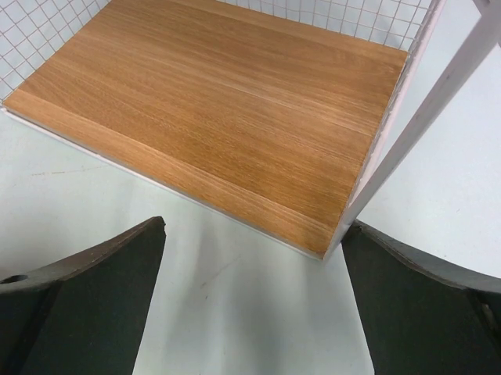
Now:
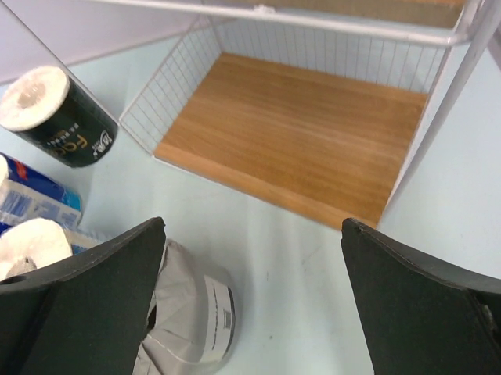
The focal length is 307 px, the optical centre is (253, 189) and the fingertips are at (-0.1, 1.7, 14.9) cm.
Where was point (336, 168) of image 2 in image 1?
[276, 141]
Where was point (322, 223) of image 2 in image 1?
[248, 222]
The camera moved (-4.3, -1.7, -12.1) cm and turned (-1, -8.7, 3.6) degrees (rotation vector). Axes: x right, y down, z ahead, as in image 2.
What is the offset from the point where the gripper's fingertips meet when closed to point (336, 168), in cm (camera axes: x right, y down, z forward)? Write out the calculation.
Same point in image 1: (276, 141)
Lens distortion: small
Without the rotation = (276, 141) rotated by (1, 8.7, -3.6) degrees = (321, 131)
Shift in y = 131 - 168 = -37 px
Pixels from centre = 131 - 189 = -58 px
Depth = (focal length * move down - pixels from centre * move ahead) / shift = (307 * (-1.7) - (-58) * (-12.1)) / (-37) = (-521.9 - 701.8) / (-37) = -1223.7 / (-37) = 33.1 cm
Right of the camera = (x - centre x) * depth / focal length = (336 - 253) * 33.1 / 307 = 8.9 cm
Down from the camera = (y - centre y) * depth / focal length = (168 - 189) * 33.1 / 307 = -2.3 cm
From the fingertips = (right, down, depth) - fingertips = (8.9, -2.3, 33.1) - (-0.1, 1.7, 14.9) = (9.0, -4.0, 18.2) cm
Is that point where the fingertips would close? no
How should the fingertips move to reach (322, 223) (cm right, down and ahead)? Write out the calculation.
Same point in image 1: (248, 222)
Lens distortion: small
Without the rotation = (248, 222) rotated by (1, 8.7, -3.6) degrees = (297, 216)
Shift in x = 297 - 322 = -25 px
Pixels from centre = 297 - 253 = 44 px
Depth = (focal length * move right - pixels from centre * move ahead) / shift = (307 * (-4.3) - 44 * (-12.1)) / (-25) = (-1320.1 - (-532.4)) / (-25) = -787.7 / (-25) = 31.5 cm
Right of the camera = (x - centre x) * depth / focal length = (322 - 253) * 31.5 / 307 = 7.1 cm
Down from the camera = (y - centre y) * depth / focal length = (223 - 189) * 31.5 / 307 = 3.5 cm
From the fingertips = (right, down, depth) - fingertips = (7.1, 3.5, 31.5) - (-0.1, 1.7, 14.9) = (7.2, 1.8, 16.6) cm
Is that point where the fingertips would close? no
